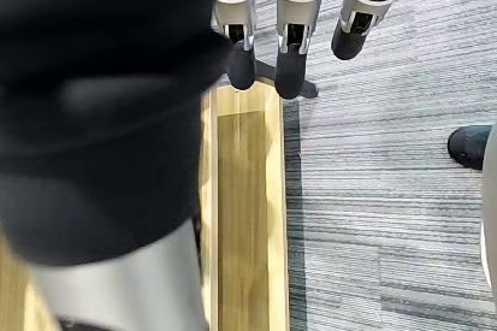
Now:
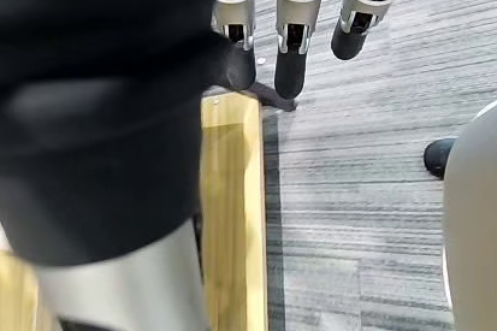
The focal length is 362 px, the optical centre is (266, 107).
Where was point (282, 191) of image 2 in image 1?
[303, 178]
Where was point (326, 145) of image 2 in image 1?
[347, 131]
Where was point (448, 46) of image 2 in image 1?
[476, 29]
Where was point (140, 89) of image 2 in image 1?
on the gripper
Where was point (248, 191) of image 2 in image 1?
[269, 178]
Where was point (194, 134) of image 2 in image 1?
on the gripper
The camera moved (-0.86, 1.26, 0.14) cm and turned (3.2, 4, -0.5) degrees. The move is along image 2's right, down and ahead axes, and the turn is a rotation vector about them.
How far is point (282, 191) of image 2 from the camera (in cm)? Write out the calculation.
Match in image 1: (303, 178)
Lens distortion: small
Without the rotation = (303, 178) rotated by (-3.2, -4, 0.5) degrees = (277, 199)
Parallax in y = 199 - 191 = 8 px, too small to triangulate
Depth by eye ≈ 67.6 cm
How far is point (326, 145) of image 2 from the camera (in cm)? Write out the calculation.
Match in image 1: (347, 131)
Lens distortion: small
Without the rotation = (347, 131) rotated by (-3.2, -4, 0.5) degrees = (321, 152)
Parallax in y = 152 - 145 = 7 px, too small to triangulate
Depth by eye ≈ 64.3 cm
